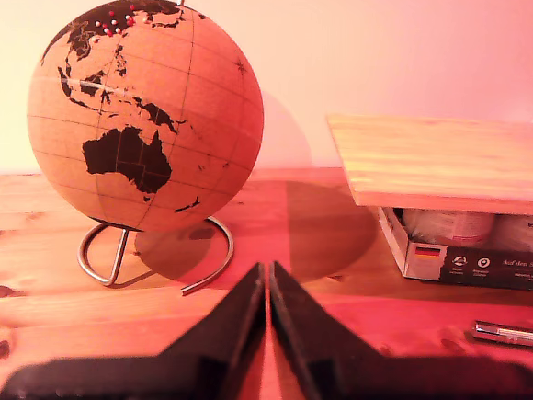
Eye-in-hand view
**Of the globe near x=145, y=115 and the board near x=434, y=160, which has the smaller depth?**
The globe.

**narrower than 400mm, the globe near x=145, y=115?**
Yes.

